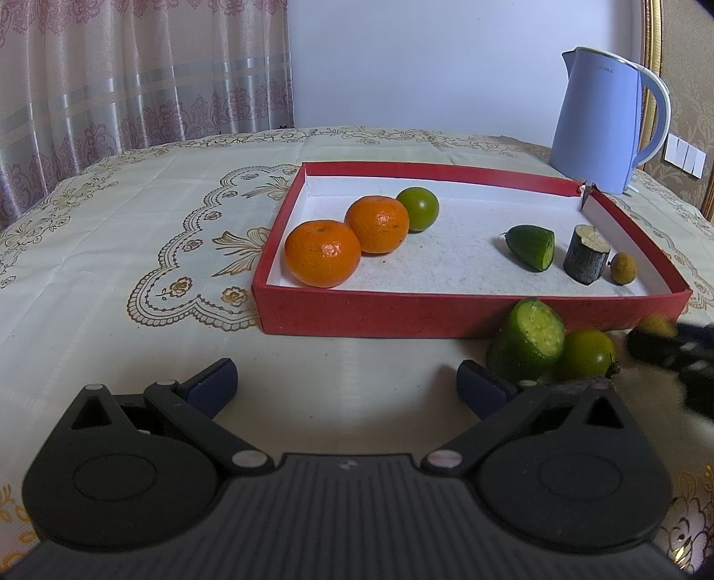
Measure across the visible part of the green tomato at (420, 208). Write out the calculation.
Physical span ~ 3.3 cm
Edge pixels: (412, 187), (428, 227)
Span in the image = sqrt((428 - 412)**2 + (227 - 187)**2) = 43 px
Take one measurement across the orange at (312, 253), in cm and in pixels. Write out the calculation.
Physical span ~ 4.5 cm
Edge pixels: (284, 253), (360, 253)
Span in the image = 360 - 284 = 76 px
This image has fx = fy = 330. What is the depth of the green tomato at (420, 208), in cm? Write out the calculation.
Depth = focal length * physical span / span in the image = 330 * 3.3 / 43 = 25.3 cm
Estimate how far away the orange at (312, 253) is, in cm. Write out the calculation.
Depth = focal length * physical span / span in the image = 330 * 4.5 / 76 = 19.5 cm
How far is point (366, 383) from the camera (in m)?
0.152
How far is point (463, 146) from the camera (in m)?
0.501
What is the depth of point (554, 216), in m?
0.293
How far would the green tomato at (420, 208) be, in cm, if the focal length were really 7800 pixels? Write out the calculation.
Depth = focal length * physical span / span in the image = 7800 * 3.3 / 43 = 598.6 cm
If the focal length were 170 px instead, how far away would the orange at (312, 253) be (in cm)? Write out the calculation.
Depth = focal length * physical span / span in the image = 170 * 4.5 / 76 = 10.1 cm
